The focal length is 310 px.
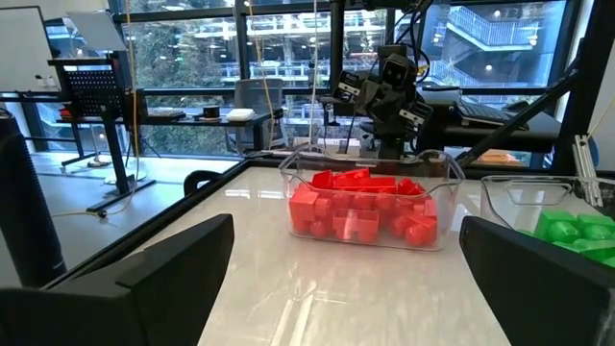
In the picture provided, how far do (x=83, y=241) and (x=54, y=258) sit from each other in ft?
3.297

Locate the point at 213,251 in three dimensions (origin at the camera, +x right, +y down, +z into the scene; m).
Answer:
(-0.029, 0.023, 0.093)

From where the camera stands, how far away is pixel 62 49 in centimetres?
331.6

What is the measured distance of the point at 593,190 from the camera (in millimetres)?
570

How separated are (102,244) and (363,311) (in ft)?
7.351

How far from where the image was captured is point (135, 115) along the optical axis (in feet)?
6.944

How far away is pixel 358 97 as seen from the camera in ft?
1.860

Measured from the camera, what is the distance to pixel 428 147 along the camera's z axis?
104.3cm

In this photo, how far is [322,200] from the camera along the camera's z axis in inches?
17.47

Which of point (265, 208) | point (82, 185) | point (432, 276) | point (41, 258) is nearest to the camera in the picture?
point (432, 276)

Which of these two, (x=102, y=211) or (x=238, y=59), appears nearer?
(x=102, y=211)

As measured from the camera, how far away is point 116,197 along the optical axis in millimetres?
2724

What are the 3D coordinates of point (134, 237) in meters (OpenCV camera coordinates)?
(-0.258, 0.091, 0.452)

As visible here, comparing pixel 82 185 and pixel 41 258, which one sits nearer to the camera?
pixel 41 258

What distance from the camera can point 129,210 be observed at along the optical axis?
8.323 ft

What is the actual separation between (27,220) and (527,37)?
3905 mm

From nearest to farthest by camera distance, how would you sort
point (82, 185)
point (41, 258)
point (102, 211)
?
point (41, 258) → point (102, 211) → point (82, 185)

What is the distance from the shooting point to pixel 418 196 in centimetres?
41.2

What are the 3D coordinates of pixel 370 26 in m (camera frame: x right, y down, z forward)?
(0.506, -1.255, 2.605)

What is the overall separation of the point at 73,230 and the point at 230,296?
2.482 m

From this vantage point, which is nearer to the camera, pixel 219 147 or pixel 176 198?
pixel 176 198

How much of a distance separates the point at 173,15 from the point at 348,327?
12.268 feet

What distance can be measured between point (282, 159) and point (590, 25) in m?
0.711
